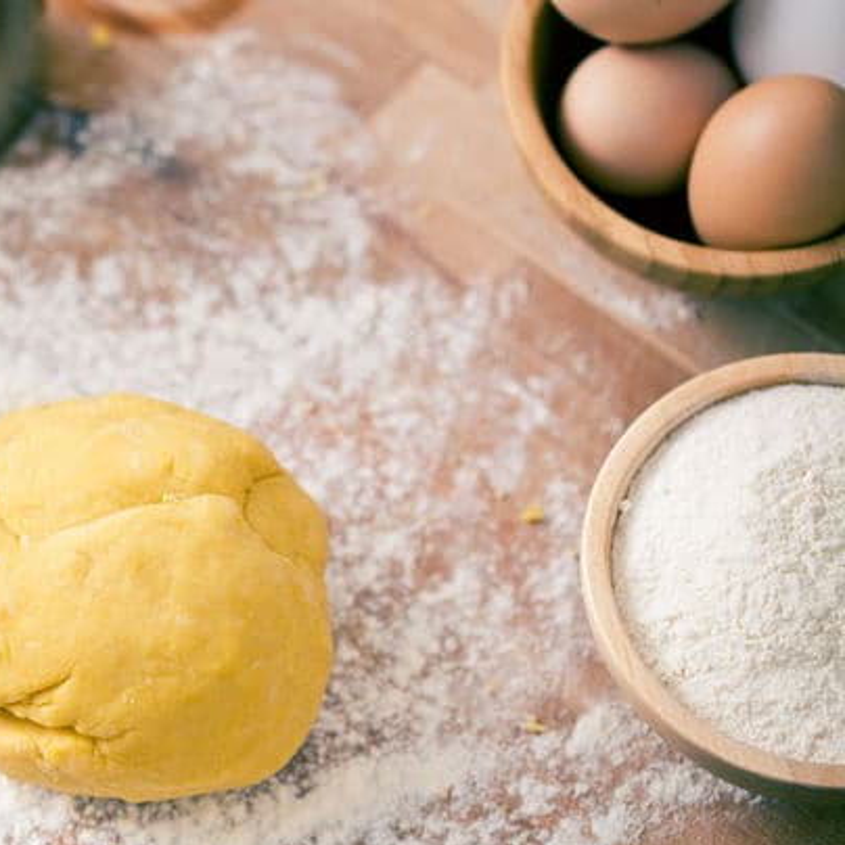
What depth would a depth sensor at the camera report for the yellow pasta dough seen at (118, 601)?
The yellow pasta dough seen at (118, 601) sits 55.8 centimeters from the camera.

More than 100 centimeters between the camera and the brown egg seen at (641, 113)?
no

whether the point at (630, 607) is farther from the viewer than the point at (147, 289)
no

What distance separates the point at (358, 699) from the camera?
The image puts the point at (358, 699) at a depth of 62.7 centimeters.

Estimate the true distance between the point at (147, 289) and the point at (841, 536).
The real-world distance between the point at (147, 289) and the point at (841, 536) is approximately 23.3 centimeters.

Distance of the point at (841, 536) from the lens?
The camera is separated from the point at (841, 536) by 57.6 centimeters.

